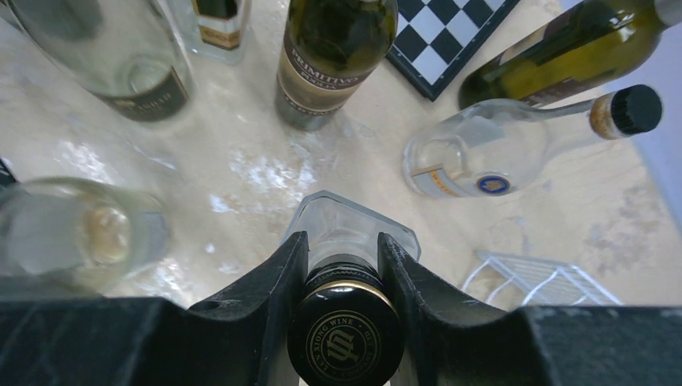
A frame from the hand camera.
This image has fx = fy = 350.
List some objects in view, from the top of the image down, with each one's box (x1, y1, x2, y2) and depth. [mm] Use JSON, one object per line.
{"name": "black and white checkered board", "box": [388, 0, 520, 101], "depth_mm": 431}
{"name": "green wine bottle", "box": [459, 0, 682, 109], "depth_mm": 281}
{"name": "green wine bottle", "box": [276, 0, 398, 130], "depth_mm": 218}

